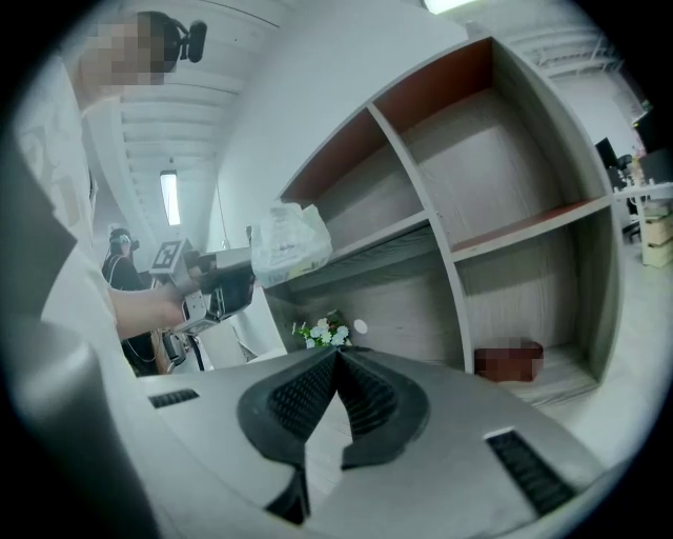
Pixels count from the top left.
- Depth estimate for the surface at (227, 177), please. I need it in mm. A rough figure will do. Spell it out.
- one thousand one hundred fifty-one millimetres
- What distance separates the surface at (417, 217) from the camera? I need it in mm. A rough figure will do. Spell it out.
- two hundred millimetres
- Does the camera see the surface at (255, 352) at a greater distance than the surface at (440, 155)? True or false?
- true
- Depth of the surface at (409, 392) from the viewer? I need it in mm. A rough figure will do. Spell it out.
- forty-eight millimetres
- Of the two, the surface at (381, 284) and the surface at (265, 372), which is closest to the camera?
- the surface at (265, 372)
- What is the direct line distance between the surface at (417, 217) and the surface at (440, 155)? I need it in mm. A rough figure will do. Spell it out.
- one hundred ninety-four millimetres
